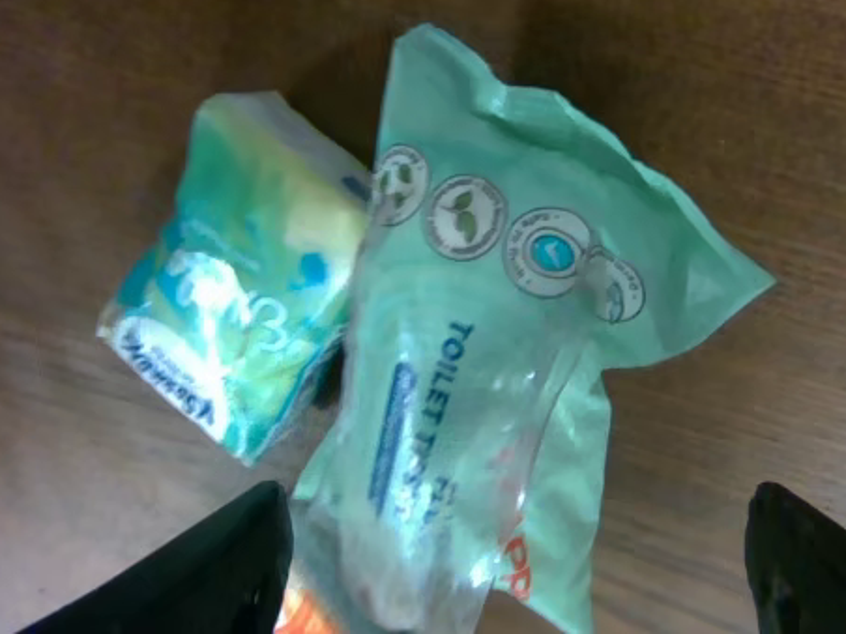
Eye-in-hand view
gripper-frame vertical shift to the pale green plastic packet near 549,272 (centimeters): 3.5 up
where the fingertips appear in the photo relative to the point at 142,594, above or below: above
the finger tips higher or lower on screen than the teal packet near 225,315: lower
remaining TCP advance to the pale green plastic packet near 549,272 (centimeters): 1.5
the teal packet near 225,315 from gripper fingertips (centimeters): 7.7
